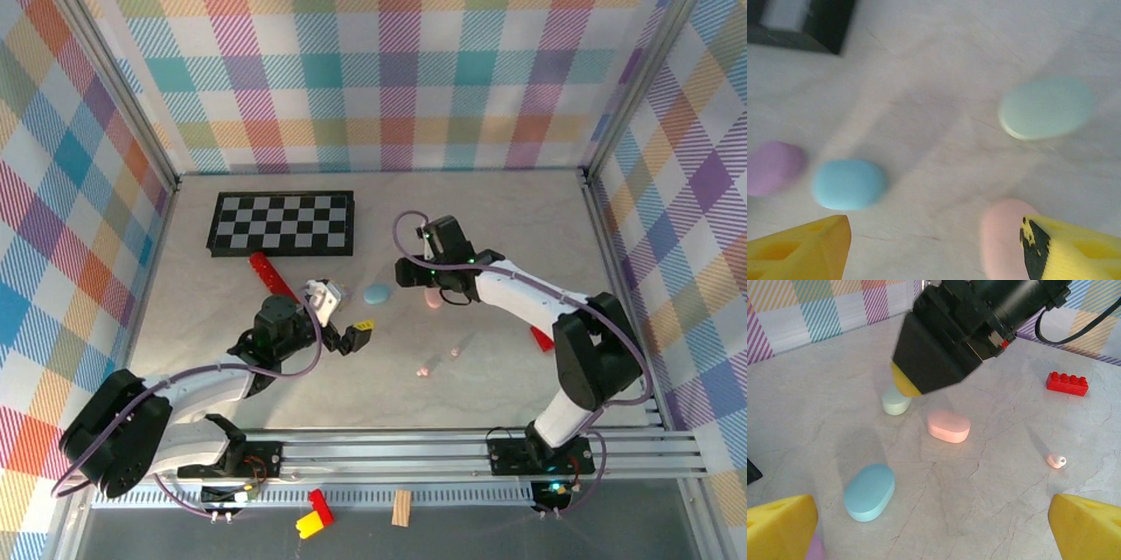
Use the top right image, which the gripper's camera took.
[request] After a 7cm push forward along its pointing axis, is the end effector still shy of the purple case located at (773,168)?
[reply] Yes.
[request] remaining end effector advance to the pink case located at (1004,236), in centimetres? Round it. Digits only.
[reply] 4
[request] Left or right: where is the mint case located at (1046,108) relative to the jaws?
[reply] right
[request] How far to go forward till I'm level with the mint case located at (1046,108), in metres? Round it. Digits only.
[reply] 0.08
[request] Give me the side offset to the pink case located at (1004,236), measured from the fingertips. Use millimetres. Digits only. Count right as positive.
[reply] 46
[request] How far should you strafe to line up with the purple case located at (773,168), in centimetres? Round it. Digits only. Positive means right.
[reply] -14
